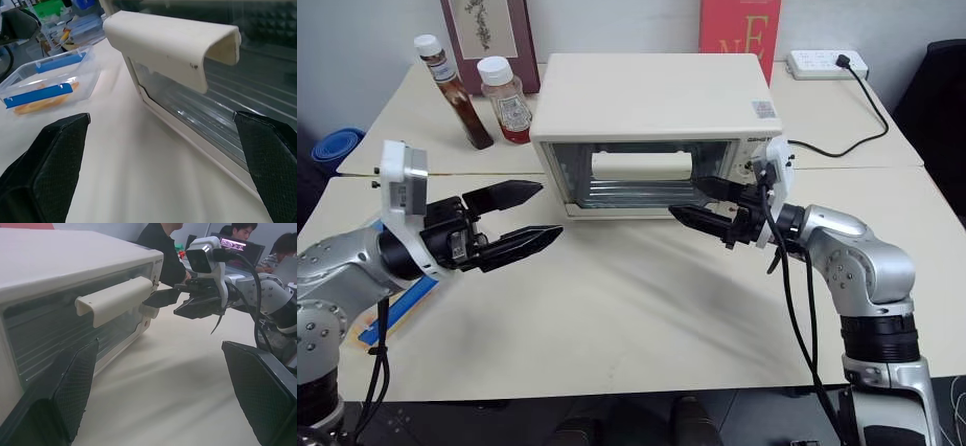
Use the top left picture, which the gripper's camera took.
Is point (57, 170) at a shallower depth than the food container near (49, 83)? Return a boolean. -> True
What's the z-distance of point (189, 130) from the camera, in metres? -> 0.236 m.
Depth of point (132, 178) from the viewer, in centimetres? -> 25.5 cm.
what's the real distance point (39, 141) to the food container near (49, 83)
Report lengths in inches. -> 15.7 in.
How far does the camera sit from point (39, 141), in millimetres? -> 71 mm.
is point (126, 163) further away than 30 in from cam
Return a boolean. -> False
